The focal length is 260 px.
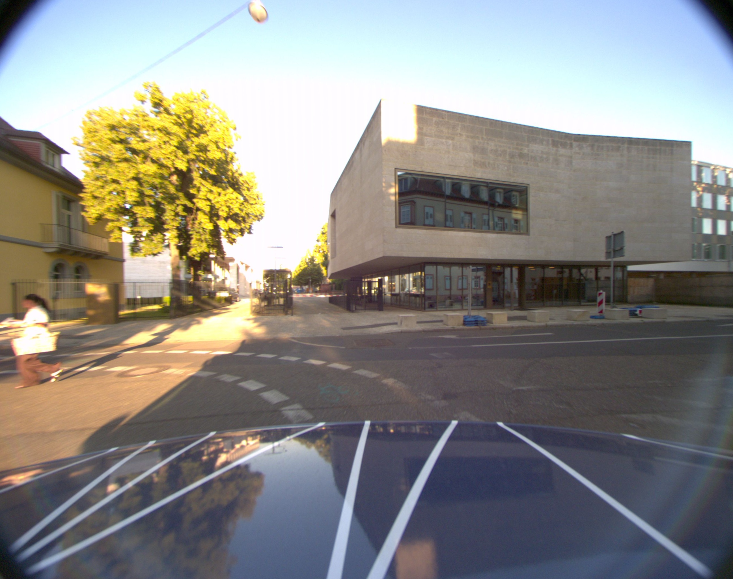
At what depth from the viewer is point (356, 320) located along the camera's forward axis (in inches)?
530

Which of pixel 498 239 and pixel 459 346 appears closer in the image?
pixel 459 346

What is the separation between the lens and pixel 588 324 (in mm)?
11291

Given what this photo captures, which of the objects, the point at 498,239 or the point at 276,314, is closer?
the point at 498,239

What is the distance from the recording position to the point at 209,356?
23.0ft

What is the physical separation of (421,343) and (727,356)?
24.1 ft

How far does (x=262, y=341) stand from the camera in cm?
917

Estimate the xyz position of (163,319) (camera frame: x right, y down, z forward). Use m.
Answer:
(-11.41, 1.51, 14.33)

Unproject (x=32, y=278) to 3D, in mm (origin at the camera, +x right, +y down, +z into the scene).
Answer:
(-16783, -687, 12886)

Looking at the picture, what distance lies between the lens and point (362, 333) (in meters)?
10.3

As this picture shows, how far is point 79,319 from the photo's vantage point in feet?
49.7

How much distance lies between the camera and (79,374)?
17.8 feet

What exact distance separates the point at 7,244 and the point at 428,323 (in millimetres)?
19528

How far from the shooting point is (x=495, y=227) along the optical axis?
30.2 m

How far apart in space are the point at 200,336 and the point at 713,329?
19960 mm

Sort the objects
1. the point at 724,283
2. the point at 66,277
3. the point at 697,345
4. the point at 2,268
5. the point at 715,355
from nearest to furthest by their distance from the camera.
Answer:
the point at 715,355 < the point at 697,345 < the point at 2,268 < the point at 66,277 < the point at 724,283

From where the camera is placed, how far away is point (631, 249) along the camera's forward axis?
51.6 feet

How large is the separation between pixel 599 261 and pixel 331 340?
16.9 meters

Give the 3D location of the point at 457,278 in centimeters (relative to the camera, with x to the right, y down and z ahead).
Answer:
(1178, -176, 3368)

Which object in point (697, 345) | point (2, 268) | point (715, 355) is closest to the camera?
point (715, 355)

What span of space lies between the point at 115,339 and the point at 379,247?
440 inches

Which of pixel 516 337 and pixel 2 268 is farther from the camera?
pixel 2 268

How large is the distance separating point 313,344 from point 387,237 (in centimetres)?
634
